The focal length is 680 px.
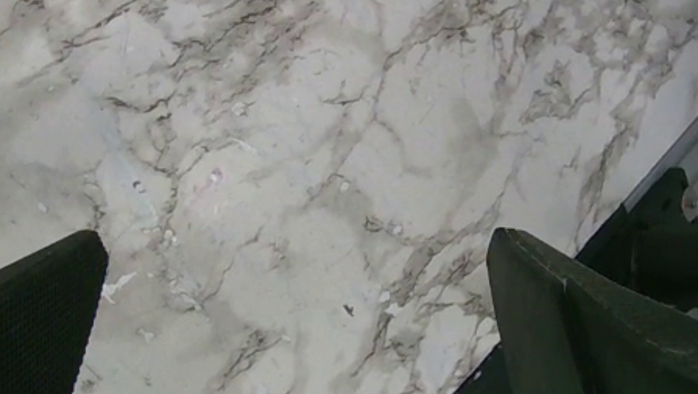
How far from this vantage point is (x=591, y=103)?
511 millimetres

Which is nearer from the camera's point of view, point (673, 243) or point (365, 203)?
point (365, 203)

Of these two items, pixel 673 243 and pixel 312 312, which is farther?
pixel 673 243

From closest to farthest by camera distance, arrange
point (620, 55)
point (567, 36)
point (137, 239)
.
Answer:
1. point (137, 239)
2. point (567, 36)
3. point (620, 55)

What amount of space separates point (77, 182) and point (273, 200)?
0.312 ft

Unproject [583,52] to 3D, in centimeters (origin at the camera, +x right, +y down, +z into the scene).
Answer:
(17.5, -10.8, 50.4)

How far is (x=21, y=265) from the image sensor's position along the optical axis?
115 millimetres

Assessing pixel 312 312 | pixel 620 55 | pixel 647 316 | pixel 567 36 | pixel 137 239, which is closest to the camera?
pixel 647 316

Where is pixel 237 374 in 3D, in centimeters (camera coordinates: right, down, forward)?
(-5.2, 8.3, 31.9)

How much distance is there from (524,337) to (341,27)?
25.6 centimetres

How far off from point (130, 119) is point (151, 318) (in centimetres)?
8.6

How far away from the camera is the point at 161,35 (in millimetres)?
290

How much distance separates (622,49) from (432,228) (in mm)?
259

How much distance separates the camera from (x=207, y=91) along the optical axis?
30.5 centimetres

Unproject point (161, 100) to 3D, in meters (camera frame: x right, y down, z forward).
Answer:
(-0.082, -0.042, 0.291)

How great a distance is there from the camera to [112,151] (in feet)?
0.909

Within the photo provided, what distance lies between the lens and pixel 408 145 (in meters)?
0.388

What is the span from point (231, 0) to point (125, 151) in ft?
0.290

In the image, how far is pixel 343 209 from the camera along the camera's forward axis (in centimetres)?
35.8

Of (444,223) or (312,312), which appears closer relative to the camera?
(312,312)

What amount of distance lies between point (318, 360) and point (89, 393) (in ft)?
0.385

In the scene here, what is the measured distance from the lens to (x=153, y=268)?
0.290 m

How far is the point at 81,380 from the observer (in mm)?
272
